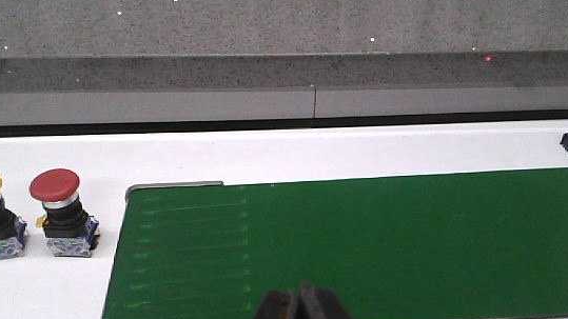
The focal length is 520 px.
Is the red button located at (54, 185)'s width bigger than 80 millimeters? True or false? false
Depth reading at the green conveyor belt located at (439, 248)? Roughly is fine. 382 millimeters
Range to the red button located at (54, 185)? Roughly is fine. 422 millimeters
